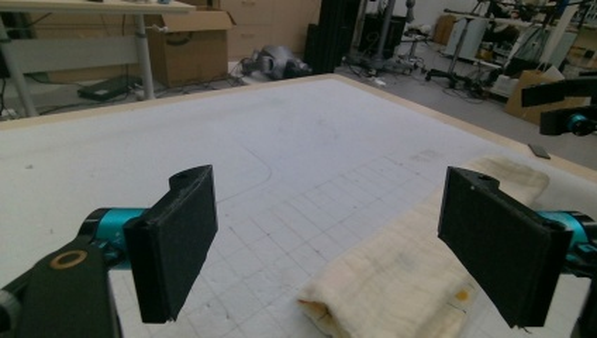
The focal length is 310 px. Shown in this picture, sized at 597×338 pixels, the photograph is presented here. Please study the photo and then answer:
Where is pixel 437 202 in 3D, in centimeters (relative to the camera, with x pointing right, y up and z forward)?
(12.5, -3.0, 27.5)

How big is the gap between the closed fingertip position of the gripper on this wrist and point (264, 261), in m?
0.126

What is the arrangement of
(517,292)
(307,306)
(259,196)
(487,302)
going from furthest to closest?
(259,196)
(487,302)
(307,306)
(517,292)

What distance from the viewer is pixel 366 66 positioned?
11.391ft

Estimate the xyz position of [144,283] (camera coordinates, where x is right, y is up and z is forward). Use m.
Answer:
(-0.035, -0.026, 0.068)

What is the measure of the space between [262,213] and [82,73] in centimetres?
257.5

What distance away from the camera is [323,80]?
621 mm

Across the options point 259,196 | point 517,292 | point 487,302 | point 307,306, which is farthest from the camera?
point 259,196

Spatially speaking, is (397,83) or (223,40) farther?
(397,83)

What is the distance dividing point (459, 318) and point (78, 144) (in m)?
0.379

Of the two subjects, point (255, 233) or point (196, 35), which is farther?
point (196, 35)

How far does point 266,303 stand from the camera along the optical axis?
19.2cm

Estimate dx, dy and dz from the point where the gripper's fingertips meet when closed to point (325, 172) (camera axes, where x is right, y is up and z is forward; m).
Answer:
(0.019, 0.004, 0.214)

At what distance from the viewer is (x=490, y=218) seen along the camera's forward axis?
0.080m

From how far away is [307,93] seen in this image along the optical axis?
54.1 centimetres

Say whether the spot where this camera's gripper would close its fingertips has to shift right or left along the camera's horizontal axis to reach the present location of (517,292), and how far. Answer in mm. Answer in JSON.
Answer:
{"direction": "right", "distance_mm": 41}

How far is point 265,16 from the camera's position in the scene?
2.903 meters

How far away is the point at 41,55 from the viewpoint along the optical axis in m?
1.454

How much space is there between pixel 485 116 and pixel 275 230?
9.472 feet

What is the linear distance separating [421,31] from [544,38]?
4.508 ft

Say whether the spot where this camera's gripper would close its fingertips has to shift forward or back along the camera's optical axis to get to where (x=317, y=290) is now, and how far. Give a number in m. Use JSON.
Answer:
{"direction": "forward", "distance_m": 0.064}

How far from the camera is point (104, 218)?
0.252 feet

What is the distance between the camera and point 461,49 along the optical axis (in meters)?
3.619

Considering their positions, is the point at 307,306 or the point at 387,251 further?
the point at 387,251

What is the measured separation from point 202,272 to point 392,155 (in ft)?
0.870

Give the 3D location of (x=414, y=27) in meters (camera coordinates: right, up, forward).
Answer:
(1.504, 1.842, 3.949)

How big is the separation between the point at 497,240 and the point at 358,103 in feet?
1.558
